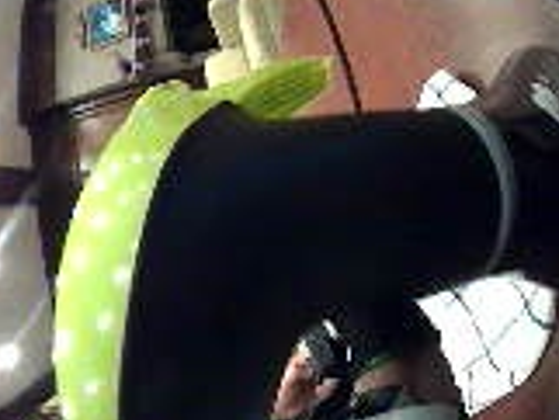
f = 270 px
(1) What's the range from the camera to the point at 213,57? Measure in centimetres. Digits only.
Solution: 205.6
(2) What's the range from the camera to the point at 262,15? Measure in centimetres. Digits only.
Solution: 151.6
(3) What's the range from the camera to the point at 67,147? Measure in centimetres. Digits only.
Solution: 344.6
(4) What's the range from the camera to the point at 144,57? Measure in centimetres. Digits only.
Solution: 323.8
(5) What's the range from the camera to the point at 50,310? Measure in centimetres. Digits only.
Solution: 334.6
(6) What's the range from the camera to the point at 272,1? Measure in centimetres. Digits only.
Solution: 151.8
